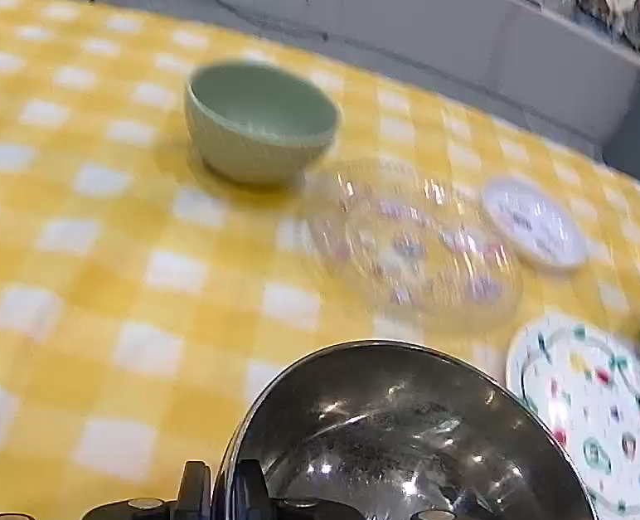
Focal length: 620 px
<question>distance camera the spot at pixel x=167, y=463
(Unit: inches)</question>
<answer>About 9 inches</answer>
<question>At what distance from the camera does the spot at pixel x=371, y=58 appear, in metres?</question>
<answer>About 1.61 metres</answer>
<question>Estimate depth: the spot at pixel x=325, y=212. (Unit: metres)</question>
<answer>About 0.38 metres</answer>
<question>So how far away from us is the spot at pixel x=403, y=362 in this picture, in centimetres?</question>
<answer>About 19 centimetres</answer>
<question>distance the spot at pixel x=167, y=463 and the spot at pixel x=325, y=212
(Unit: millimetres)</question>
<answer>About 196 millimetres</answer>
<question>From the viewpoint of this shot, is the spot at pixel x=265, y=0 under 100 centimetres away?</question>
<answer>No</answer>
